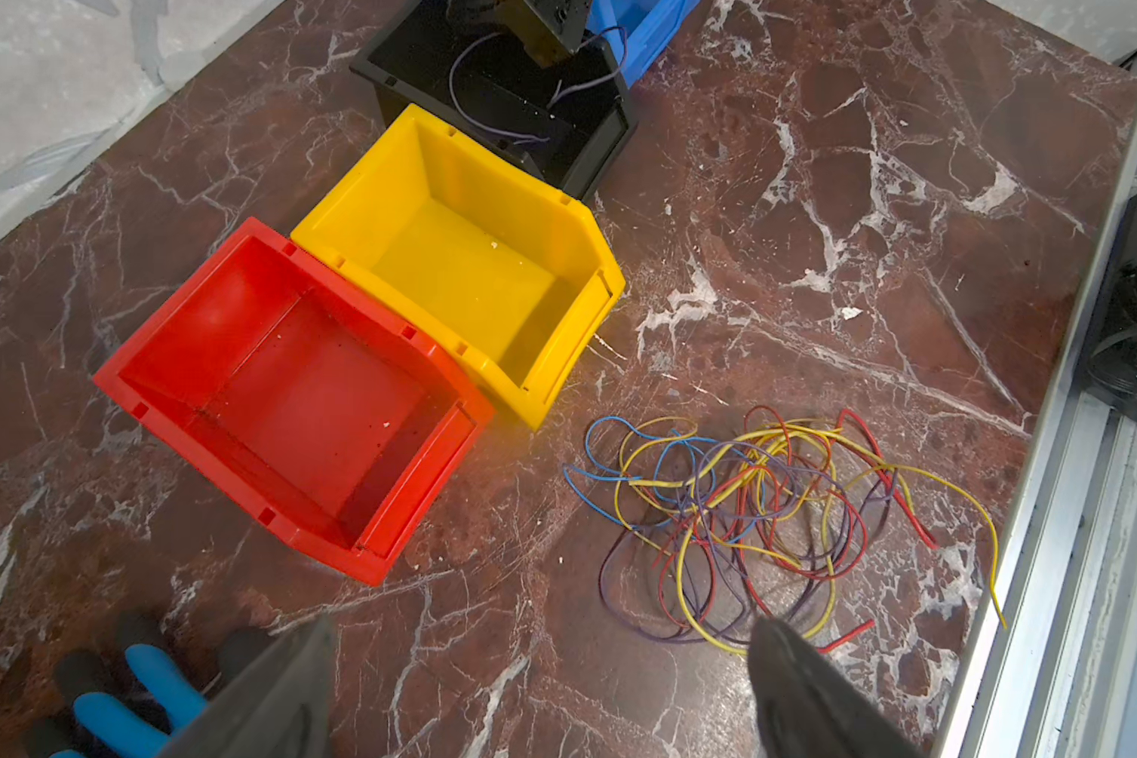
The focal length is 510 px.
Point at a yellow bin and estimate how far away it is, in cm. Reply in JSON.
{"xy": [466, 271], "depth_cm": 38.8}
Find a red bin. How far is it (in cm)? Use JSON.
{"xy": [302, 411], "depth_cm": 34.7}
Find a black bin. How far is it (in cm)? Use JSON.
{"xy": [413, 42], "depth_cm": 38.4}
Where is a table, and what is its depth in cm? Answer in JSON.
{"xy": [835, 182], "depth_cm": 43.5}
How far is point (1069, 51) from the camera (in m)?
0.501
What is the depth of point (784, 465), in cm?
35.4
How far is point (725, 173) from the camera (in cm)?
43.3
